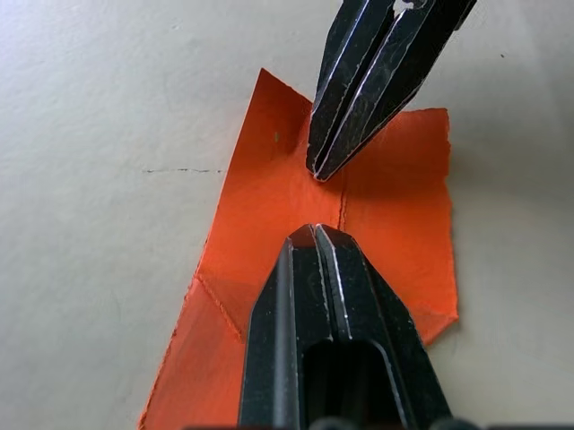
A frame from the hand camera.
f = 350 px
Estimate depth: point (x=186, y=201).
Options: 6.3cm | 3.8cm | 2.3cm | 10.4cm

10.4cm

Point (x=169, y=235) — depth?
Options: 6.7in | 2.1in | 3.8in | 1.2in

3.8in

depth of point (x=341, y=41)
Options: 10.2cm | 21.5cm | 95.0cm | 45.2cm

10.2cm

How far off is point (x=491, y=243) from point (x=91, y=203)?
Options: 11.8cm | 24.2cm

11.8cm

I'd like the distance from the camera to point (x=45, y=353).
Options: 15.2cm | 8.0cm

8.0cm

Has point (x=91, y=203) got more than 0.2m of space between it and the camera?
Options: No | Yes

No

